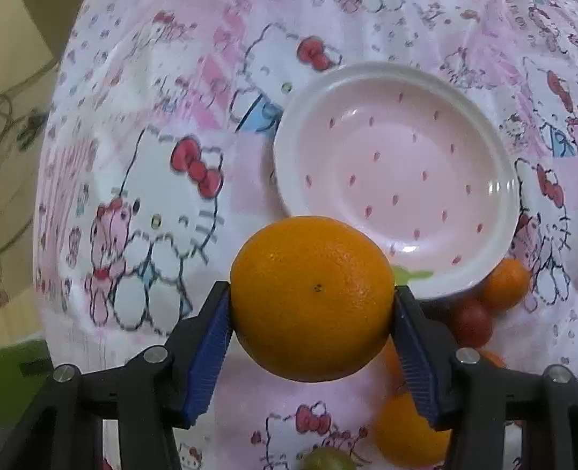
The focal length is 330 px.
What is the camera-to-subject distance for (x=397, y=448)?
0.505ft

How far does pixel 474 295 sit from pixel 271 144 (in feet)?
0.611

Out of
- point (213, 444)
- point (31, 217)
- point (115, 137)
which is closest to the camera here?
point (213, 444)

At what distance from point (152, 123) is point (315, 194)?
0.426 ft

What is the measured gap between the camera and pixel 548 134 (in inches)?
10.39

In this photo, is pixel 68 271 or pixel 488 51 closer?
pixel 68 271

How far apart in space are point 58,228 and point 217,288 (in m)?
0.193

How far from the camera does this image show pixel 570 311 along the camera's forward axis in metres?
0.215

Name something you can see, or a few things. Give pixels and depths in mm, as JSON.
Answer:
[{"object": "plate", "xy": [497, 142], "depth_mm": 238}, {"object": "big orange", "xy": [312, 298], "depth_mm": 99}]

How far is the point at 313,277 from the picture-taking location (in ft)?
0.331

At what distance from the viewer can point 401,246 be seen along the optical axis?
0.232m

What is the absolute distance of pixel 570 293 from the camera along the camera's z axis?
0.727ft

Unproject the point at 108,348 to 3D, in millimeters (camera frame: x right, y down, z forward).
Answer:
(-114, 73, 177)

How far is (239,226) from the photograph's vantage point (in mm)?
216

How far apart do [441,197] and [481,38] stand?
0.242 metres

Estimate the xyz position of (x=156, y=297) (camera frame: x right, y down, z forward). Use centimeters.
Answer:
(-8.1, 3.9, 18.9)

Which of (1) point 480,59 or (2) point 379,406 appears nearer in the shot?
(2) point 379,406

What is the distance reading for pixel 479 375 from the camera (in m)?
0.065
